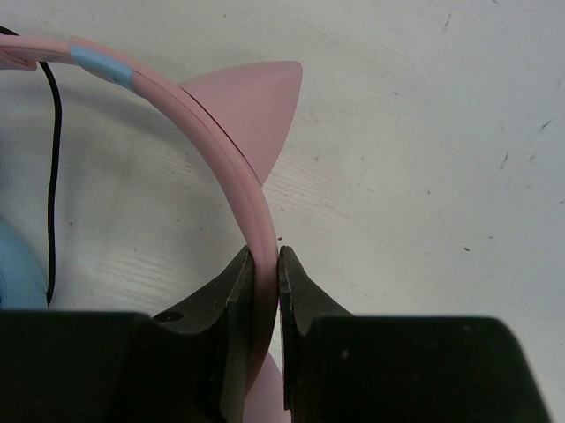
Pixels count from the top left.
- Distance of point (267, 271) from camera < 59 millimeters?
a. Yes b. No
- b. No
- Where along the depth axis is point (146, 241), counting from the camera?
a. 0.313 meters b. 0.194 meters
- b. 0.194 meters
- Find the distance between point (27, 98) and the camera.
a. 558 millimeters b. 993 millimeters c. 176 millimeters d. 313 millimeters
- c. 176 millimeters
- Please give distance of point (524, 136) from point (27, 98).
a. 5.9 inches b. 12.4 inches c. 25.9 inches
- b. 12.4 inches
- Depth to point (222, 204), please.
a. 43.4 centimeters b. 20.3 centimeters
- b. 20.3 centimeters
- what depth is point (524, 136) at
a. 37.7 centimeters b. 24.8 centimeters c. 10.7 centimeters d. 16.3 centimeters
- b. 24.8 centimeters
